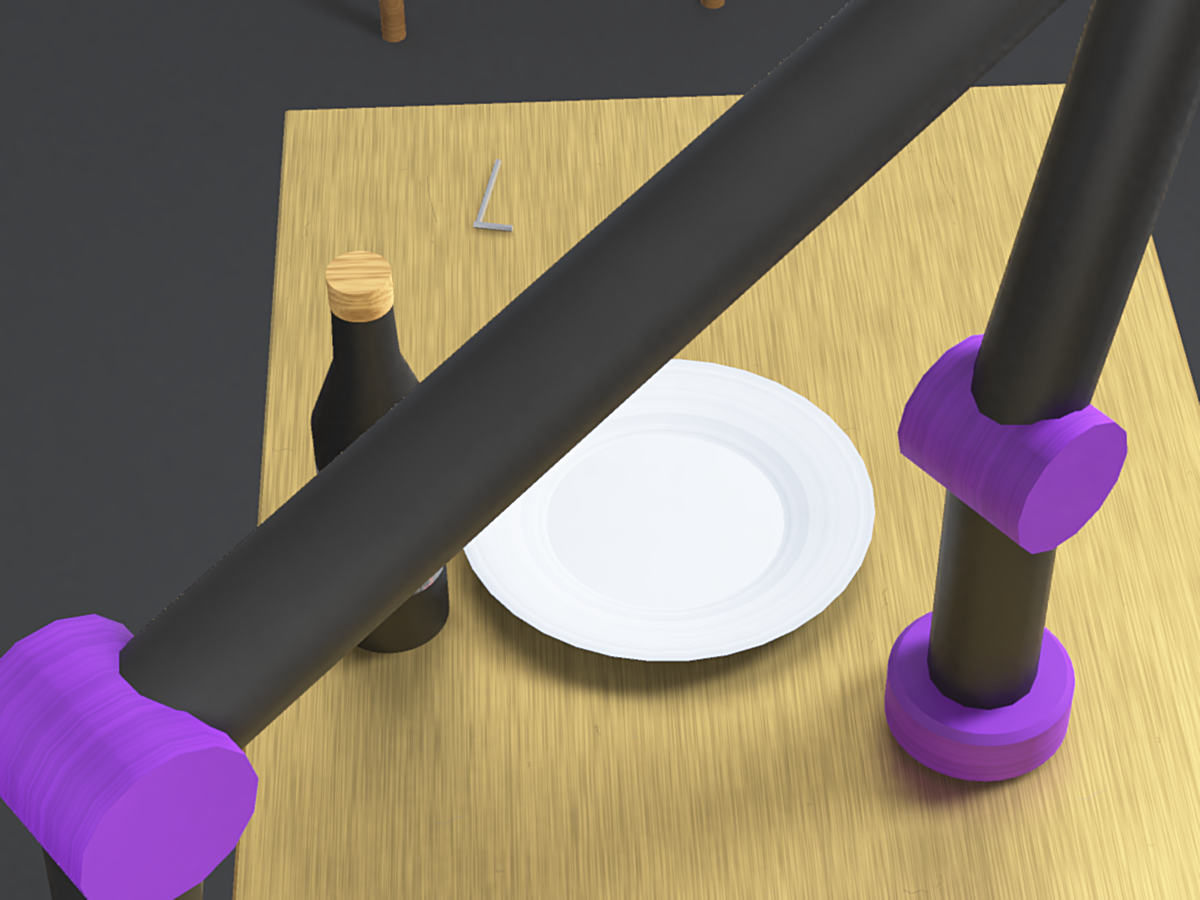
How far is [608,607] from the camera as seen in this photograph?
1.399 metres

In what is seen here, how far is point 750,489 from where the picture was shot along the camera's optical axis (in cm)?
146.2

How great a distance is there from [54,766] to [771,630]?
1.821 ft

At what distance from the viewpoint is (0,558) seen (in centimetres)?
261.1

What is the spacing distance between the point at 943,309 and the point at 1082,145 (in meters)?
0.456

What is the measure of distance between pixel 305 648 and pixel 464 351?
0.385 ft

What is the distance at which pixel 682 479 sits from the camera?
146.8 centimetres

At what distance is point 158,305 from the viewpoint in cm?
286.5

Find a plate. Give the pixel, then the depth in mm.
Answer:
(686, 522), 1445 mm

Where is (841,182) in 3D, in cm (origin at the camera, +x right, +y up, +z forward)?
(8.6, 9.5, 96.8)

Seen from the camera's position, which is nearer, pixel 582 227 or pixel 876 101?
pixel 876 101

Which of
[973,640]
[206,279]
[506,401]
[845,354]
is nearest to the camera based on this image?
[506,401]

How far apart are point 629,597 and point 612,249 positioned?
484 millimetres

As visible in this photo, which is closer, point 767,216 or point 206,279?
point 767,216

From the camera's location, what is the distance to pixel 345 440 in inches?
50.71

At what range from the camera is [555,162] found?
65.60 inches

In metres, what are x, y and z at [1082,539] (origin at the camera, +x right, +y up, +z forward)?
(0.254, -0.047, 1.438)

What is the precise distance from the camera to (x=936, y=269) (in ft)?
5.224
